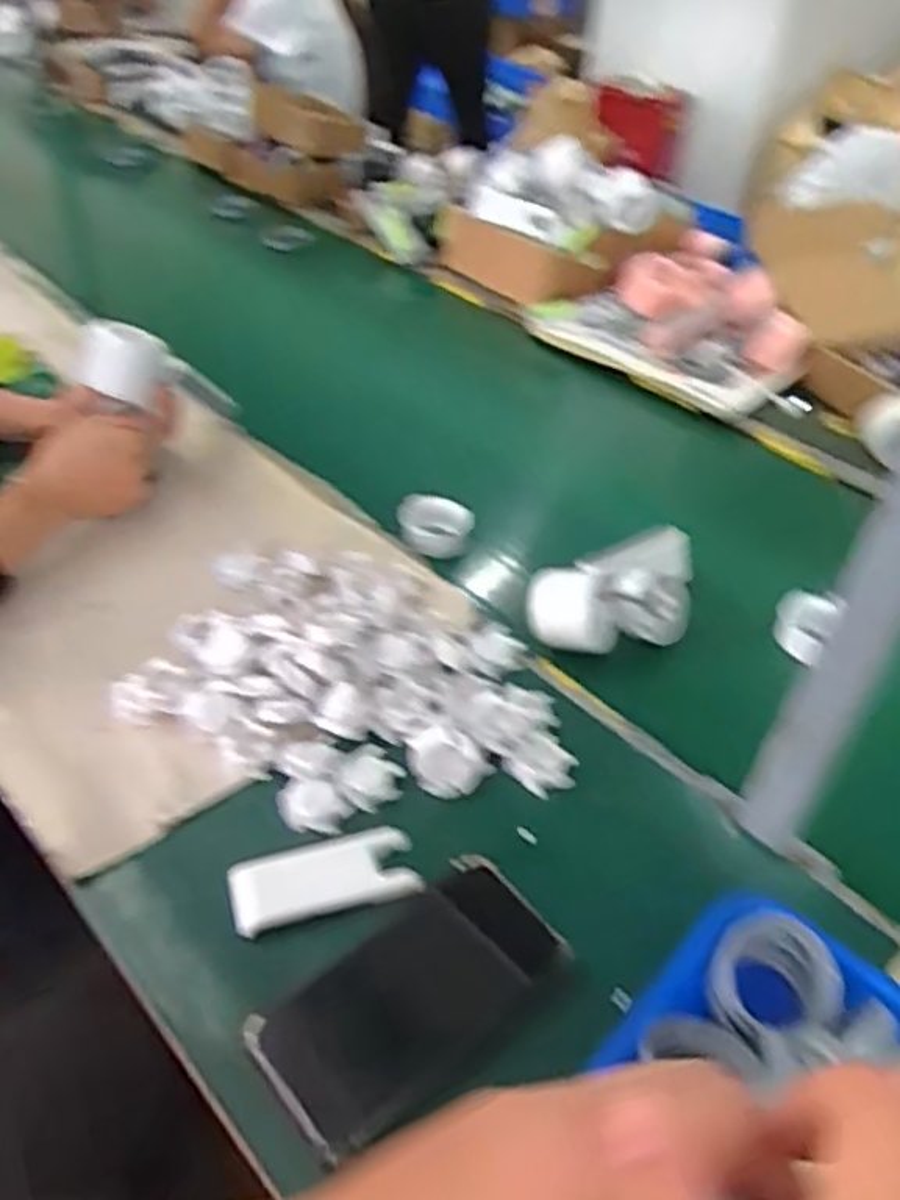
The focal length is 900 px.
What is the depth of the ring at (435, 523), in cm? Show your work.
Edge pixels: (396, 522), (475, 522)
Physical size ~ 6.9 cm
Size in the image = 475 - 396 = 79 px
Depth = focal length * physical size / size in the image = 900 * 6.9 / 79 = 78.6 cm
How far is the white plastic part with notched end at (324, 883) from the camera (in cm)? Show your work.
Edge pixels: (228, 898), (409, 848)
Physical size ~ 11.0 cm
Size in the image = sqrt((409 - 228)**2 + (898 - 848)**2) = 188 px
Depth = focal length * physical size / size in the image = 900 * 11.0 / 188 = 52.7 cm
